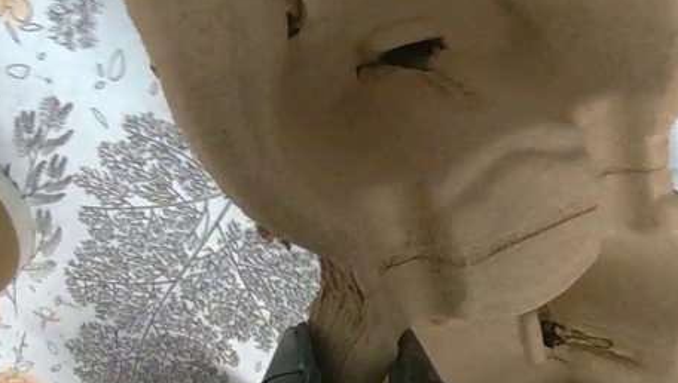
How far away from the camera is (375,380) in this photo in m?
0.116

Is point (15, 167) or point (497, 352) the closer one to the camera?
point (497, 352)

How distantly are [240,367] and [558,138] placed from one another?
184mm

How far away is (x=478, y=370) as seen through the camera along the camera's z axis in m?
0.145

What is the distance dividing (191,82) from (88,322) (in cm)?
20.1

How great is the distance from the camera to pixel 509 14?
0.133 m

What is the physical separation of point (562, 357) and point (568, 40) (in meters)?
0.075

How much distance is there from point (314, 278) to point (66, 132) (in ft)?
0.336

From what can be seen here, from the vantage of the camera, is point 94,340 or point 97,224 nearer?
point 97,224

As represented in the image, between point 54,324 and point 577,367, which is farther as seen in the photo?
point 54,324

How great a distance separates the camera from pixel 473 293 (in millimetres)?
121

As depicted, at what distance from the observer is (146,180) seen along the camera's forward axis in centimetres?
23.5

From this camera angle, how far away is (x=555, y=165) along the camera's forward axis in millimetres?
122

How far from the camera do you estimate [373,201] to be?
114 mm

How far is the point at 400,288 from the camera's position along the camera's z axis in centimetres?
11.7

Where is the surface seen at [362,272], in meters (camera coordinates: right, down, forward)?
(0.004, 0.015, 0.116)

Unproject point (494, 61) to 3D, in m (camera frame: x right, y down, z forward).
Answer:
(0.032, -0.026, 0.132)

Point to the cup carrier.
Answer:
(470, 91)
